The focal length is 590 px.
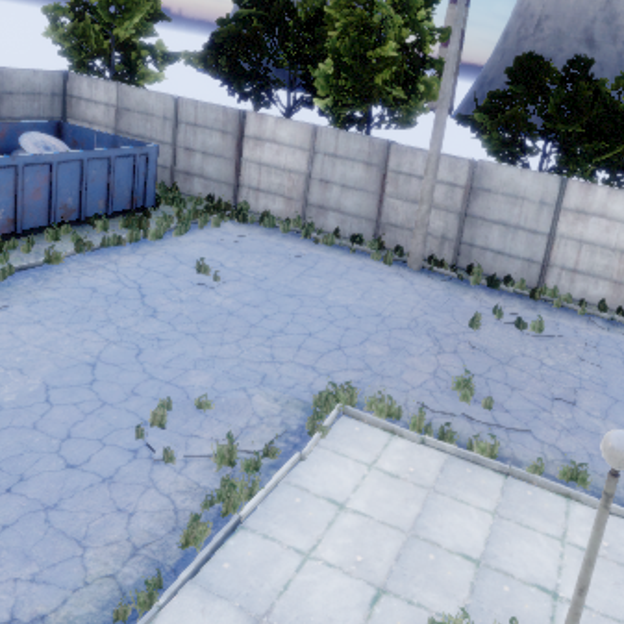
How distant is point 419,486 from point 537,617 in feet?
8.11

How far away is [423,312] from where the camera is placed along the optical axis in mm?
15663

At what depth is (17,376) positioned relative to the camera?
37.1 feet

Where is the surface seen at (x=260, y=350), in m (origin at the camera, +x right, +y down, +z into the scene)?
(-0.97, 0.71, 12.90)

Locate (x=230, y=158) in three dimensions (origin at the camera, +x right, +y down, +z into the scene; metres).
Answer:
(-2.93, -5.78, 22.16)

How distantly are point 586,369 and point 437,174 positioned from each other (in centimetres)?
795

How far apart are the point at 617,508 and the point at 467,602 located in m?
3.17

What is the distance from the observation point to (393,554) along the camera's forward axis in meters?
8.25

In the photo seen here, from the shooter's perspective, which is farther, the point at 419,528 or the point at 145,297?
the point at 145,297

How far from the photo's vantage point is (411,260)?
18510 mm

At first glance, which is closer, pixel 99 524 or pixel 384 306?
pixel 99 524

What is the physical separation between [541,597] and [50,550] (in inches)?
232

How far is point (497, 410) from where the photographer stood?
11593 millimetres

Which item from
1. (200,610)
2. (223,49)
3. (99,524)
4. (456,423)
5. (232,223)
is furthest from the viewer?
(223,49)

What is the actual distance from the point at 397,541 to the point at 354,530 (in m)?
0.59

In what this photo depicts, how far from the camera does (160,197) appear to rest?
21763mm

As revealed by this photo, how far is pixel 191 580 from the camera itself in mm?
7654

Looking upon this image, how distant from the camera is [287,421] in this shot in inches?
422

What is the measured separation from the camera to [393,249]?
20.2 meters

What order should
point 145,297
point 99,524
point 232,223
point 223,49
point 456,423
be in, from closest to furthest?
point 99,524, point 456,423, point 145,297, point 232,223, point 223,49

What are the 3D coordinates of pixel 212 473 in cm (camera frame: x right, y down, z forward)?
(-134, 222, 943)

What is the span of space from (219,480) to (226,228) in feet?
40.3

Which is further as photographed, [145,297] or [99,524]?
[145,297]
